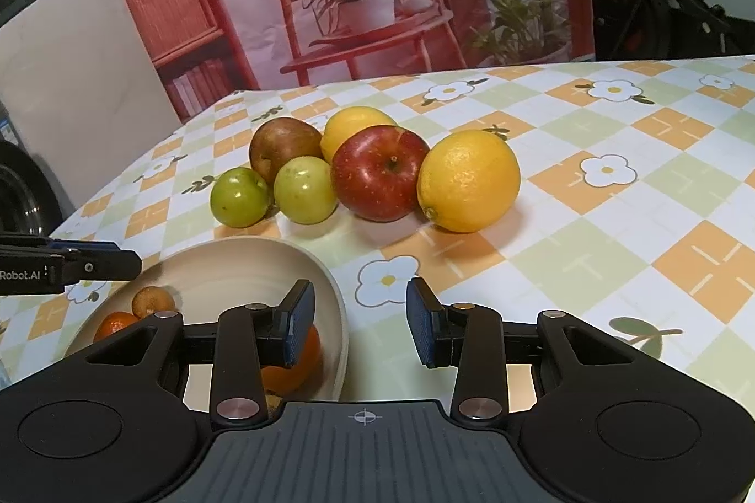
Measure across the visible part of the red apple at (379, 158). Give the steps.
Real size ≈ 6.1 cm
Edge pixels: (367, 220), (386, 125)
Size in pixels = √((386 − 367)² + (220 − 125)²) = 97 px
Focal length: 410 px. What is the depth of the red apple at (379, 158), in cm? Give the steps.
Depth = focal length × real size ÷ size in pixels = 410 × 6.1 ÷ 97 = 25.8 cm
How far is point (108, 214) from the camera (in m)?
0.445
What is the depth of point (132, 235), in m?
0.376
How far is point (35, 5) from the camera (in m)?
0.900
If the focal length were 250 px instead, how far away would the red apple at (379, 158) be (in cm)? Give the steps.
Depth = focal length × real size ÷ size in pixels = 250 × 6.1 ÷ 97 = 15.7 cm
